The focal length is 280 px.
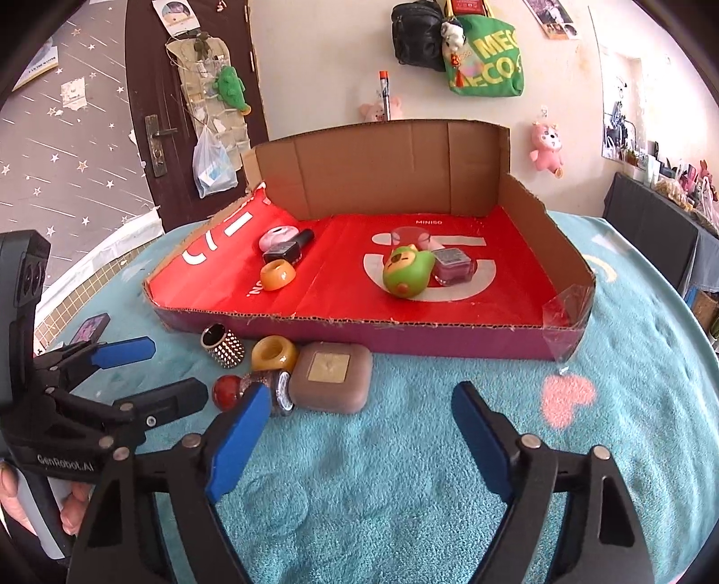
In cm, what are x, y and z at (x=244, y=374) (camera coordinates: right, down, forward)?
(-8.7, 4.7, 19.1)

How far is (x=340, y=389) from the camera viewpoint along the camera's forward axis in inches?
6.05

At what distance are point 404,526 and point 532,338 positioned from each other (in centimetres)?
12.6

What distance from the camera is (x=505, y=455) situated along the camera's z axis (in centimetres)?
6.4

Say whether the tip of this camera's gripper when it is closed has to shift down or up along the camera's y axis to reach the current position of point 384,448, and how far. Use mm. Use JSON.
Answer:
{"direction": "down", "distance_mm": 39}

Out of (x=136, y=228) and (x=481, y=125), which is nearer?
(x=481, y=125)

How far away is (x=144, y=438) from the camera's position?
8.4 centimetres

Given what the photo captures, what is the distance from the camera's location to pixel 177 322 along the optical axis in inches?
8.69

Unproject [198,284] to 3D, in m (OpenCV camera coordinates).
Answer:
(-0.176, -0.030, 0.262)

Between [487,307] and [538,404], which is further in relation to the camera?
[487,307]

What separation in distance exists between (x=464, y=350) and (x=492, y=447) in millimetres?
102

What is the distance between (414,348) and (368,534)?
0.117 meters

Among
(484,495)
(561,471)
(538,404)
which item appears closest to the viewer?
(561,471)

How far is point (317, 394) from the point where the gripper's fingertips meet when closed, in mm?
36

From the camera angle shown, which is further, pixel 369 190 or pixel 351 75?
pixel 351 75

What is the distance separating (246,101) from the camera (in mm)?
1003

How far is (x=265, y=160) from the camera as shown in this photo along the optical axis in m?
0.356

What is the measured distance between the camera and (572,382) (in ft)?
0.471

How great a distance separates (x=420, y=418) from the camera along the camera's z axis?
150mm

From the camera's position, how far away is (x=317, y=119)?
1142 mm

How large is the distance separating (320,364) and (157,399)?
10.0cm

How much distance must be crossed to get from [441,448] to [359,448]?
46mm

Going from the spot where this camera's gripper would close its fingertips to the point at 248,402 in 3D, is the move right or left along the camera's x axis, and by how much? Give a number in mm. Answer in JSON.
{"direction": "left", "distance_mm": 44}

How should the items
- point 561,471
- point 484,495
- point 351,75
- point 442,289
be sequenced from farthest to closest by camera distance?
point 351,75
point 442,289
point 484,495
point 561,471

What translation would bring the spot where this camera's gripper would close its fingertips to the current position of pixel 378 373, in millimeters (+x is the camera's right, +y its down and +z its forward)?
(11, 5, 51)

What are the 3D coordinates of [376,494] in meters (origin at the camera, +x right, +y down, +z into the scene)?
(0.008, 0.093, 0.118)

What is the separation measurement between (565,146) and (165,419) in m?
1.519
